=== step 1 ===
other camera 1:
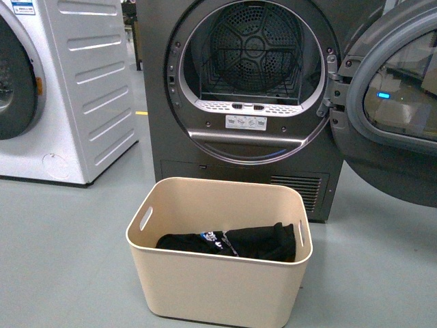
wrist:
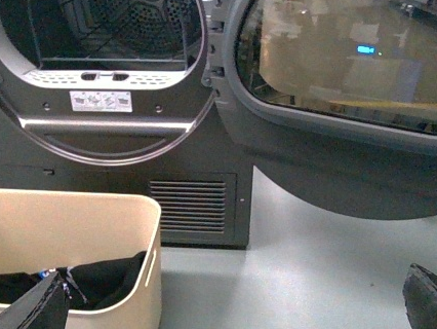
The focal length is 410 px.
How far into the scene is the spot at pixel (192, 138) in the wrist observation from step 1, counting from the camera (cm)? Approximately 77.9 cm
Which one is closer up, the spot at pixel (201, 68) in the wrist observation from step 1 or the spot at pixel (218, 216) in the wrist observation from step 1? The spot at pixel (201, 68) in the wrist observation from step 1
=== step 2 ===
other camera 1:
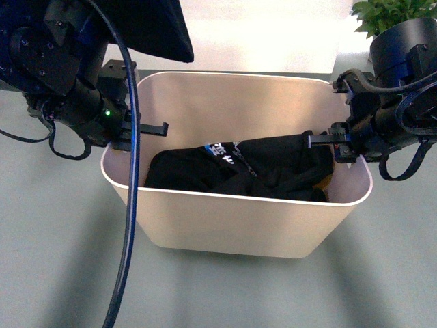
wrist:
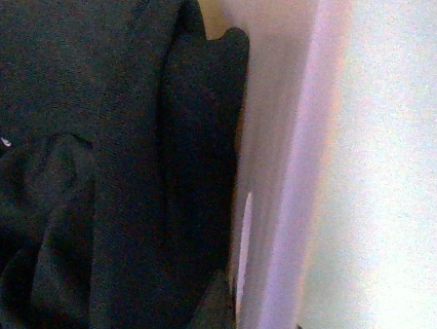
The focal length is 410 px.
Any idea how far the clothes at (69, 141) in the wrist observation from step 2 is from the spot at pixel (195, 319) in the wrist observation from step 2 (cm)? Approximately 13.1 cm
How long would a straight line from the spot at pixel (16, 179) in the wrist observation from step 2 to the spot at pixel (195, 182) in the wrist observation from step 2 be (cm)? Approximately 10.8 cm
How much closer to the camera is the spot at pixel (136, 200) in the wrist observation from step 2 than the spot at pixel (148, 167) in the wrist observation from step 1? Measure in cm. 69.2 cm
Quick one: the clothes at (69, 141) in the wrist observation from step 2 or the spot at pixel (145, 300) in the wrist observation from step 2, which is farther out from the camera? The clothes at (69, 141) in the wrist observation from step 2
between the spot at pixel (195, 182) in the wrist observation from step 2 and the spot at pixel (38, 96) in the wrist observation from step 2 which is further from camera The spot at pixel (38, 96) in the wrist observation from step 2
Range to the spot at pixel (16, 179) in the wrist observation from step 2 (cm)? Approximately 18.9 cm
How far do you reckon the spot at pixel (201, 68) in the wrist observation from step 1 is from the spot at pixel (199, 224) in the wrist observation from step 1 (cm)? Approximately 32.7 cm
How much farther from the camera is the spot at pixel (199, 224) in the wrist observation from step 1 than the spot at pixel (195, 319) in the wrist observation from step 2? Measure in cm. 78.9 cm
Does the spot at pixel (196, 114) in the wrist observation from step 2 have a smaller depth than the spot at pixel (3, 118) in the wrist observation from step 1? Yes
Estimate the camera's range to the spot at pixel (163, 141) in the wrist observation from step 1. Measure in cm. Approximately 78.6 cm
